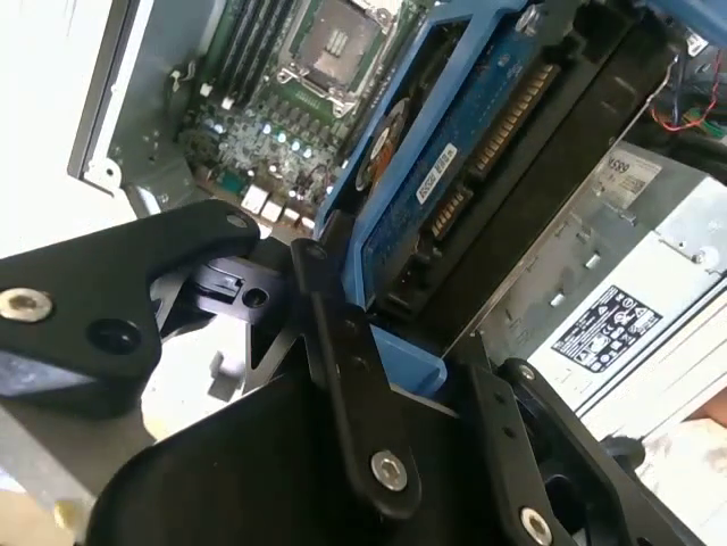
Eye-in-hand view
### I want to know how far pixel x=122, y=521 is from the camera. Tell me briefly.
Pixel x=122, y=521 lies at roughly 5.0 centimeters from the camera.

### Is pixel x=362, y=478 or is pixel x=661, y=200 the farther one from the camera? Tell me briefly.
Looking at pixel x=362, y=478 and pixel x=661, y=200, the one further back is pixel x=661, y=200.

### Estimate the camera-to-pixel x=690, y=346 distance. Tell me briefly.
The camera sees pixel x=690, y=346 at a depth of 52.5 centimeters.

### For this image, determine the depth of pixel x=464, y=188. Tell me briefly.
The camera sees pixel x=464, y=188 at a depth of 10.3 centimeters.

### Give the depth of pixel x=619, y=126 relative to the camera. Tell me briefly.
The z-distance from the camera to pixel x=619, y=126 is 9.1 centimeters.

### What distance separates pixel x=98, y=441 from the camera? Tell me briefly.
Measured from the camera, pixel x=98, y=441 is 6.1 centimeters away.

